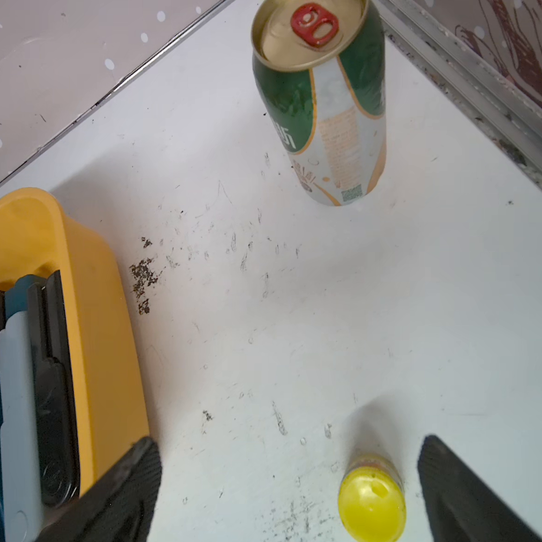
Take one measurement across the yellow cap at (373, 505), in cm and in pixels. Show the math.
Actual size ≈ 3.2 cm
Edge pixels: (338, 509), (404, 503)
Size in pixels = √((404 − 338)² + (509 − 503)²) = 66 px
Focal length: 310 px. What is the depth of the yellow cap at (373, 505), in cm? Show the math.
Distance from the camera = focal length × actual size ÷ size in pixels = 310 × 3.2 ÷ 66 = 15.0 cm
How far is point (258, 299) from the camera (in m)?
0.238
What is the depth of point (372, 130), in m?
0.170
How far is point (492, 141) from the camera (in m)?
0.219
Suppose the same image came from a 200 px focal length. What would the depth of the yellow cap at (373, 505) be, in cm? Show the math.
Distance from the camera = focal length × actual size ÷ size in pixels = 200 × 3.2 ÷ 66 = 9.7 cm
